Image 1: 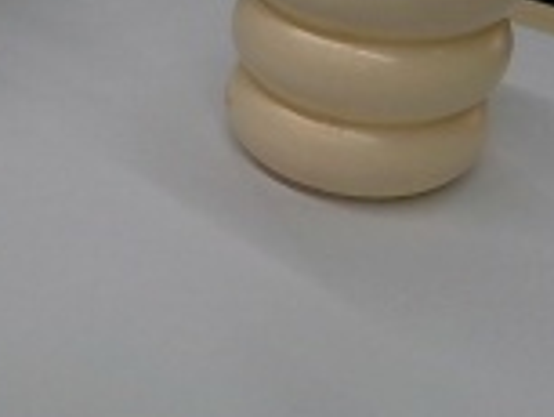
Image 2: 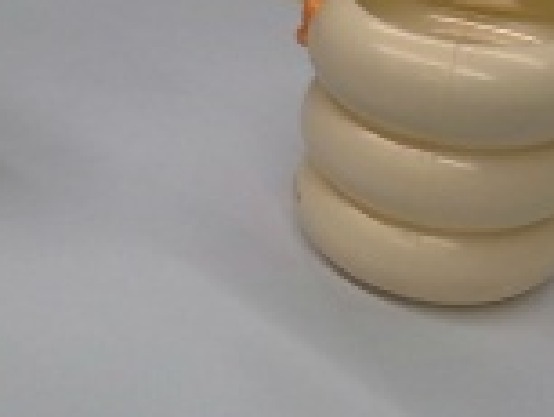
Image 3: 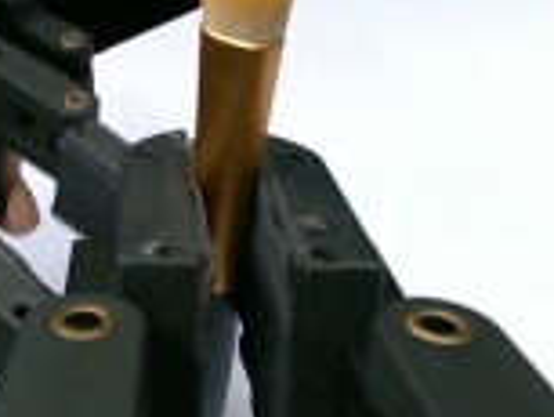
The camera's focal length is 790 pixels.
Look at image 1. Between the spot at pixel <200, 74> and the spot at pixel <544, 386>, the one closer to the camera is the spot at pixel <544, 386>.
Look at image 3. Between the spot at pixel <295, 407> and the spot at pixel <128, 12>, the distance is 0.93 m.
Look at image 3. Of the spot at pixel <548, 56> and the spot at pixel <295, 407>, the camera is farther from the spot at pixel <548, 56>.
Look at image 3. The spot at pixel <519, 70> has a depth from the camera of 0.42 m.
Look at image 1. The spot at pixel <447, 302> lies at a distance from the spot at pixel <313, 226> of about 0.05 m.
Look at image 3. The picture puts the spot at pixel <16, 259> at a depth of 0.13 m.
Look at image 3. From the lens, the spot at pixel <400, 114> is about 0.40 m away.
